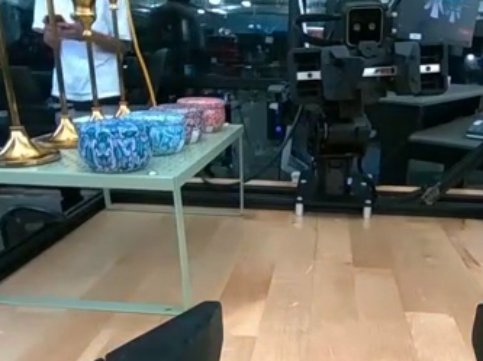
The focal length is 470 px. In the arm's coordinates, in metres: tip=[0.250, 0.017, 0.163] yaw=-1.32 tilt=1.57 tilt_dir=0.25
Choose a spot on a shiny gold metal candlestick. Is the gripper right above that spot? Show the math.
Shiny gold metal candlestick: pixel (19, 154)
Where the gripper would land: below the picture
Offset right in the picture ≈ -0.270 m
Offset up in the picture ≈ 0.329 m
Picture right, in the arm's axes = (cos(yaw), sin(yaw)) = (cos(-1.32), sin(-1.32)) = (0.248, -0.969)
Picture up, in the arm's axes = (-sin(yaw), cos(yaw)) = (0.969, 0.248)
Move = offset right * picture right + offset up * picture up = -0.270 * (0.248, -0.969) + 0.329 * (0.969, 0.248) = (0.252, 0.343) m
Goal = tip + move = (0.250, 0.017) + (0.252, 0.343) = (0.502, 0.360) m
Distance to move = sqrt(0.252^2 + 0.343^2) = 0.426 m
Lined up (within 0.02 m)? 0.426 >= 0.02, so no
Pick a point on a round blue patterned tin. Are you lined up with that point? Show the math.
Round blue patterned tin: pixel (113, 137)
Where the gripper would land: below the picture
Offset right in the picture ≈ -0.175 m
Offset up in the picture ≈ 0.313 m
Picture right, in the arm's axes = (cos(yaw), sin(yaw)) = (cos(-1.32), sin(-1.32)) = (0.248, -0.969)
Picture up, in the arm's axes = (-sin(yaw), cos(yaw)) = (0.969, 0.248)
Move = offset right * picture right + offset up * picture up = -0.175 * (0.248, -0.969) + 0.313 * (0.969, 0.248) = (0.260, 0.247) m
Goal = tip + move = (0.250, 0.017) + (0.260, 0.247) = (0.510, 0.264) m
Distance to move = sqrt(0.260^2 + 0.247^2) = 0.359 m
Lined up (within 0.02 m)? 0.359 >= 0.02, so no
